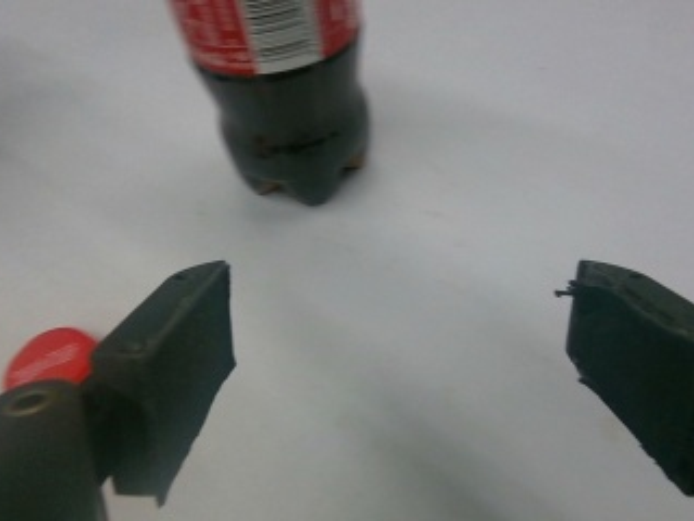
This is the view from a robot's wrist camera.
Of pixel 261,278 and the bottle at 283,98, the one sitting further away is pixel 261,278.
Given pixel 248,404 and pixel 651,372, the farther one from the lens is pixel 248,404.
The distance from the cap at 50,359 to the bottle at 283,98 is 11.6 cm.
